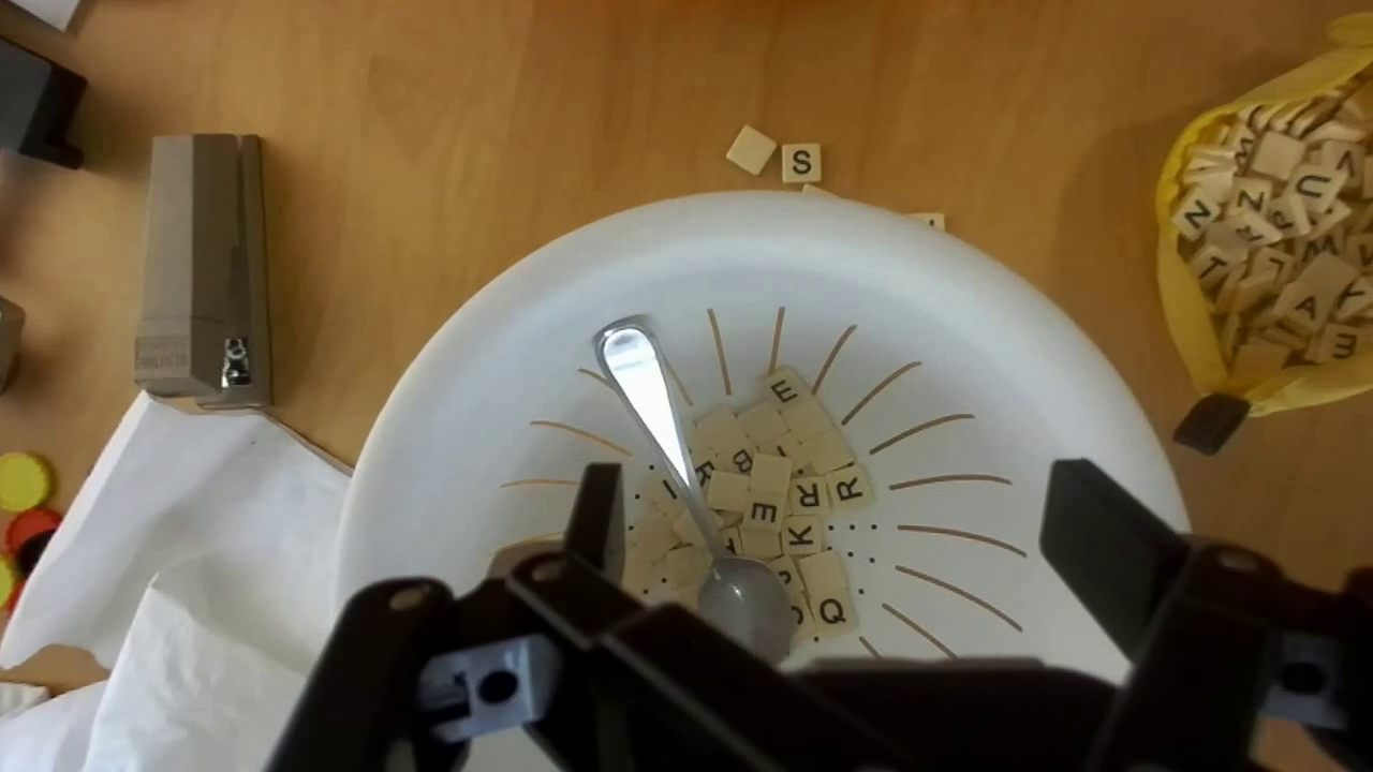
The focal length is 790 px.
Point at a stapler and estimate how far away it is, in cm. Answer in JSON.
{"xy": [202, 350], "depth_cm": 36.9}
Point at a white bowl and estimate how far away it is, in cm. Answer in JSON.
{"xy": [880, 282], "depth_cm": 25.1}
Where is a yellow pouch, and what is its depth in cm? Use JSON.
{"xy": [1313, 384], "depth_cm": 32.8}
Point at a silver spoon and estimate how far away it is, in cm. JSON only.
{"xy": [741, 602], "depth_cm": 35.5}
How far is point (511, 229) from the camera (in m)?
0.404
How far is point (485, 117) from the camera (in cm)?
40.5
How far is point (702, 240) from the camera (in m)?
0.246
